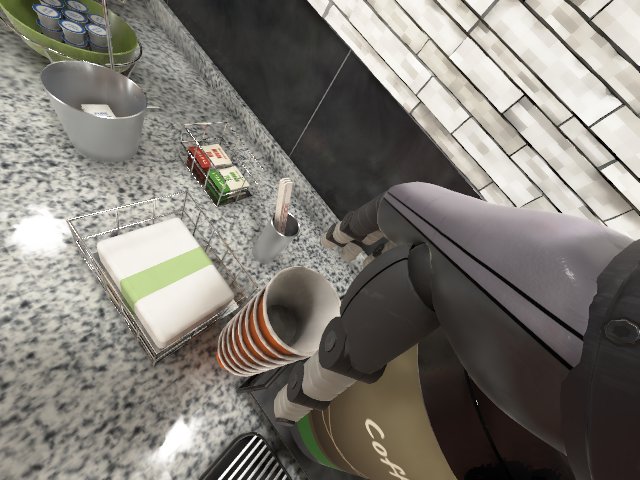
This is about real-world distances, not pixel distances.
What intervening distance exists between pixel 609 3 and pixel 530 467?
49.1 cm

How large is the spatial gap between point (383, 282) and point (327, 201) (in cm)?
58.9

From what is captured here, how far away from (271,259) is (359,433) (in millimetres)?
352

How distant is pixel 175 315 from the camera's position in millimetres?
350

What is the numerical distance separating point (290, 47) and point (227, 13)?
227 mm

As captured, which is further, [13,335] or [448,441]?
[13,335]

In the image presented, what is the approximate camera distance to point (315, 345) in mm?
233

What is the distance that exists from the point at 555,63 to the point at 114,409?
2.419ft

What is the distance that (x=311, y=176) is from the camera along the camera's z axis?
0.655 metres

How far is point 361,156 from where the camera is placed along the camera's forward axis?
54.7cm

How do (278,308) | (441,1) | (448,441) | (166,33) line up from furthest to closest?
(166,33) > (441,1) > (278,308) > (448,441)

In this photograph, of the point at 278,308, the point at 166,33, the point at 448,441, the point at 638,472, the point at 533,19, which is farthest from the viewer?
the point at 166,33

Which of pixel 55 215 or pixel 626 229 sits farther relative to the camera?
pixel 55 215

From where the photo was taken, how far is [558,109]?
343 millimetres

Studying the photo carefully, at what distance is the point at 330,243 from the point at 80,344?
38.4 centimetres

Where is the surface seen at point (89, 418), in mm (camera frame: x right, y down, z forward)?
(-284, 220, 304)

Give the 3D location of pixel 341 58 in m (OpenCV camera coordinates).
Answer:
(0.043, -0.363, 0.492)

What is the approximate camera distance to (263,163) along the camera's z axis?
27.38 inches

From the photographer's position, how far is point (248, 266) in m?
0.515

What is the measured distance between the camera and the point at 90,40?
0.511 meters

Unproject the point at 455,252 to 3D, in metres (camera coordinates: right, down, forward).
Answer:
(0.033, 0.003, 0.061)

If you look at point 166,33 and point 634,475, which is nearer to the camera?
point 634,475

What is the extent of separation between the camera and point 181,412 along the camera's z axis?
35.0 centimetres
